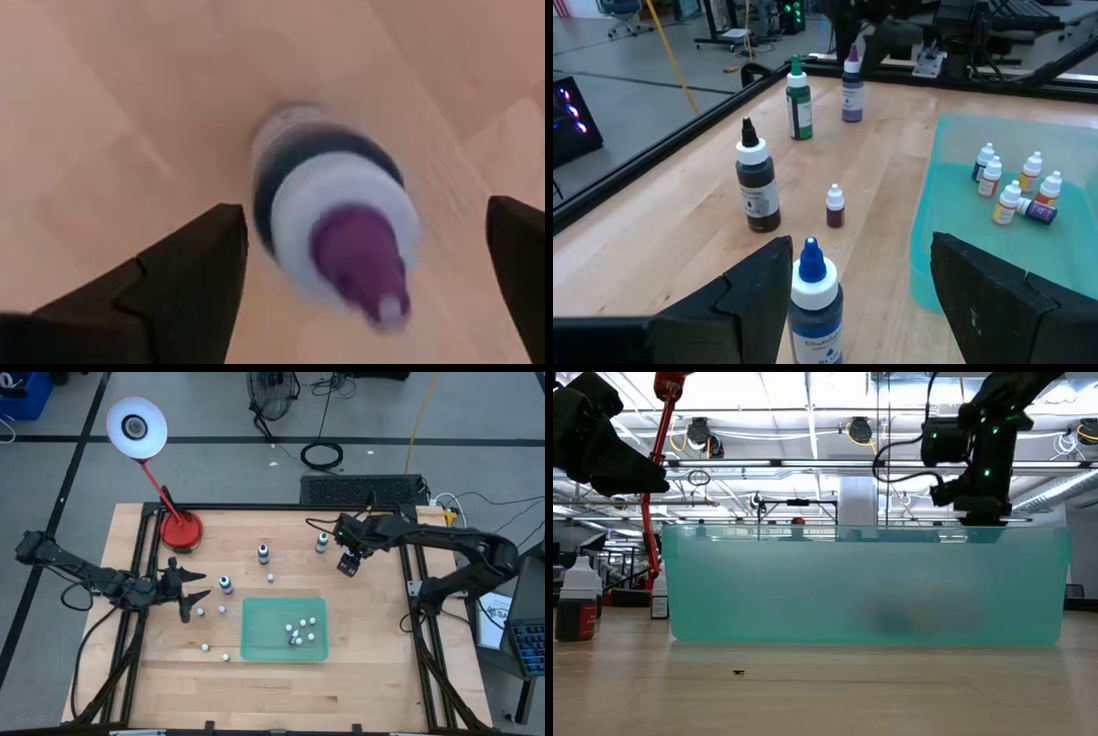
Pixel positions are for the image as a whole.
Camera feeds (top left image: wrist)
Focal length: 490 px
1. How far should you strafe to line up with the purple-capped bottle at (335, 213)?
left: 0.008 meters
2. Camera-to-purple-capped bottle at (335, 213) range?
approx. 0.097 meters
